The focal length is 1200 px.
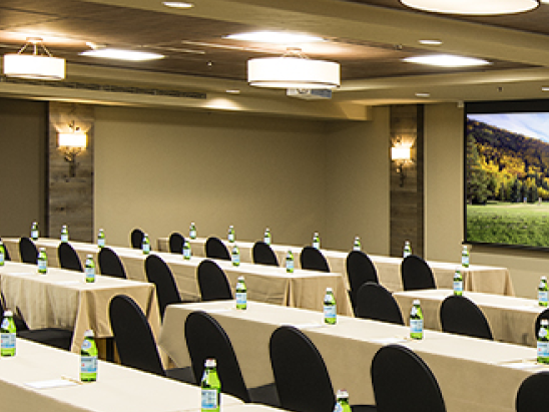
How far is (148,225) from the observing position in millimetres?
16467

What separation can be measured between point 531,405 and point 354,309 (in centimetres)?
490

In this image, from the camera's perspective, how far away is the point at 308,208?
59.4 feet

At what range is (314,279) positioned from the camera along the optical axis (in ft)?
28.6

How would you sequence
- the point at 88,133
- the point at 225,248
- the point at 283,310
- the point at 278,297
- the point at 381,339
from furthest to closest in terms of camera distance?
1. the point at 88,133
2. the point at 225,248
3. the point at 278,297
4. the point at 283,310
5. the point at 381,339

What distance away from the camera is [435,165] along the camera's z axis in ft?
52.9

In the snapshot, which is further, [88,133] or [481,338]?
[88,133]

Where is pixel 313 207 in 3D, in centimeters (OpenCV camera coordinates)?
(60, 2, 1816)

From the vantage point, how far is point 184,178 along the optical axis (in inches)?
662

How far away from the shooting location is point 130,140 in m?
16.2

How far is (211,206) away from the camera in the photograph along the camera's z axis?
1715 centimetres

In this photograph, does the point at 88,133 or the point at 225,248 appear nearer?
the point at 225,248

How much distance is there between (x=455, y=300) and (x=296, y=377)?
1.87 m

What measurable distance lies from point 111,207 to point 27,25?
6837 mm

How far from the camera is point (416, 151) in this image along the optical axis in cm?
1621

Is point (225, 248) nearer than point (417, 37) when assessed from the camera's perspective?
No

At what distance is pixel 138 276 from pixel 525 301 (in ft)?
13.0

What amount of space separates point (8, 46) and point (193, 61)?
1.82 m

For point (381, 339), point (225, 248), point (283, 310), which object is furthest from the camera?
point (225, 248)

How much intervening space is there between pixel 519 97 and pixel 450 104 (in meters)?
1.64

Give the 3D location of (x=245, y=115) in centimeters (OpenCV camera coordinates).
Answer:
(-38, -129, 1742)

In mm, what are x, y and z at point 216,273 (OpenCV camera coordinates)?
(-380, 464, 8454)

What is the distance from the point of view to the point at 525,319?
7.07 metres
